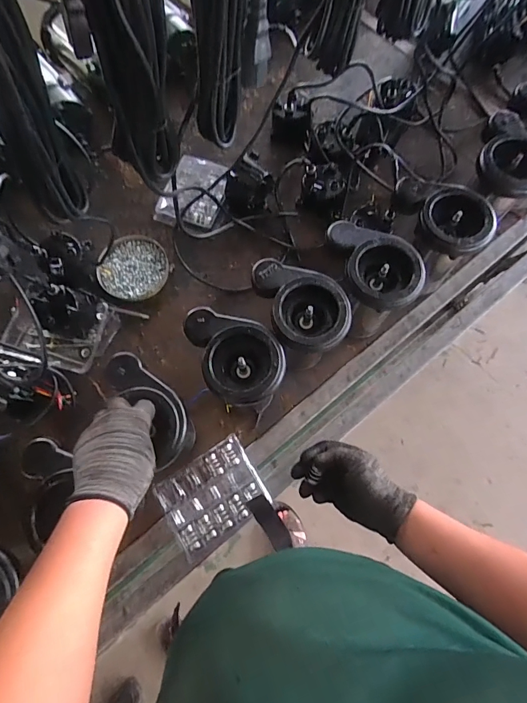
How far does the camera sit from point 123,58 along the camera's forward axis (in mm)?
324

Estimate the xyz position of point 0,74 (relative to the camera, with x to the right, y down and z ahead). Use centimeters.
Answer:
(-19.3, -20.3, 28.3)

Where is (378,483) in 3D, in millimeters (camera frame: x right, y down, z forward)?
(148, 171, 497)

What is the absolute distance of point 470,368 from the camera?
62.75 inches

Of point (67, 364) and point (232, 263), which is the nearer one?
point (67, 364)

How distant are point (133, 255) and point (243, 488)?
0.518 metres

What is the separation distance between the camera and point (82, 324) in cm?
74.3

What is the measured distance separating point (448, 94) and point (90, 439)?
38.59 inches

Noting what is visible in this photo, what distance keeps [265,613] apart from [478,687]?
0.552 ft

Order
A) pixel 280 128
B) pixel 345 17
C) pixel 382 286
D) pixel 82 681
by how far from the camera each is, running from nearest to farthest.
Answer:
pixel 82 681, pixel 345 17, pixel 382 286, pixel 280 128

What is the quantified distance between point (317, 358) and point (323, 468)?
25.1 cm

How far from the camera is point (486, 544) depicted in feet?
1.419

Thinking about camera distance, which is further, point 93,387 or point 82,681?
point 93,387

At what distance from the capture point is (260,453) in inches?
27.32

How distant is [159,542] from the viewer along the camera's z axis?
2.157 feet

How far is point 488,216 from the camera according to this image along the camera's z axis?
611 millimetres

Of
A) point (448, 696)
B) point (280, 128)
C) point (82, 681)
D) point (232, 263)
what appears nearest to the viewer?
point (448, 696)

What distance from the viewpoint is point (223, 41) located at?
0.364m

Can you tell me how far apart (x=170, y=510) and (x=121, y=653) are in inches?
37.50

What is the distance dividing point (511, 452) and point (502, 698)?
4.943ft

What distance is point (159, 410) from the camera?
1.752 ft

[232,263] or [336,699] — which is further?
[232,263]

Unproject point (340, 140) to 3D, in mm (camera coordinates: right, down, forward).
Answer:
(165, -448, 819)
